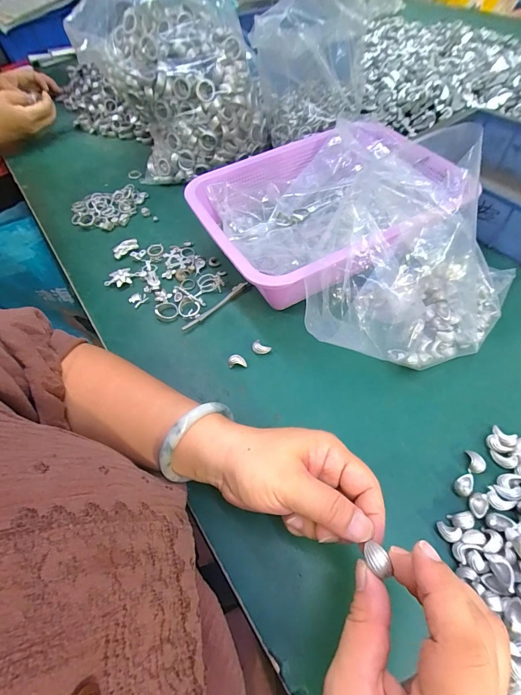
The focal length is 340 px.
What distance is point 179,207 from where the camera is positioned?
0.530 m

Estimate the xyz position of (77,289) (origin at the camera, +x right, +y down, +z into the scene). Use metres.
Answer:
(-0.239, -0.076, 0.441)

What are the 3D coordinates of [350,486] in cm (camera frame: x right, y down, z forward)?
(5.7, 8.9, 21.4)

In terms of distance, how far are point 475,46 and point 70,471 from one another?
3.602ft

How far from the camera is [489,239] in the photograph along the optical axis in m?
0.430

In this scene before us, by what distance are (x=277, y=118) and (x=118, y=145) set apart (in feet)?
1.059

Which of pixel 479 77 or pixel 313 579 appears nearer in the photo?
pixel 313 579

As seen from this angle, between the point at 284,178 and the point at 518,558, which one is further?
the point at 284,178

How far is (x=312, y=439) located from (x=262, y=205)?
13.71 inches

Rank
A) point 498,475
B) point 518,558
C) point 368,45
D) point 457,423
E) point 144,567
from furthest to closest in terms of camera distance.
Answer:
point 368,45, point 457,423, point 498,475, point 518,558, point 144,567

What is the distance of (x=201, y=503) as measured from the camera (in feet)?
0.933

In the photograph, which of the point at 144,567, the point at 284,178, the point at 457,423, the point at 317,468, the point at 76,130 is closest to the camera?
the point at 144,567

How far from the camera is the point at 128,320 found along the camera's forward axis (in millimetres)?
409

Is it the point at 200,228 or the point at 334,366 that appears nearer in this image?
the point at 334,366

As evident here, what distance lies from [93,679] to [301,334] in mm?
313

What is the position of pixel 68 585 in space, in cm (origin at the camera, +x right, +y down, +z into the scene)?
(-8.0, 9.9, 14.0)

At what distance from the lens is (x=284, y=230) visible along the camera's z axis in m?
0.430

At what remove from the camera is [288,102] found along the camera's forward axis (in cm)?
53.1

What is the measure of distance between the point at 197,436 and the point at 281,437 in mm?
60

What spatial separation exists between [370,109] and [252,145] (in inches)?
12.32

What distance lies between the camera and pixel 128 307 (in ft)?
1.376

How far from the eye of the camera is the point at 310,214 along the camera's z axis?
43.9cm

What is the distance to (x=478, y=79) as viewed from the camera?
59.8 centimetres
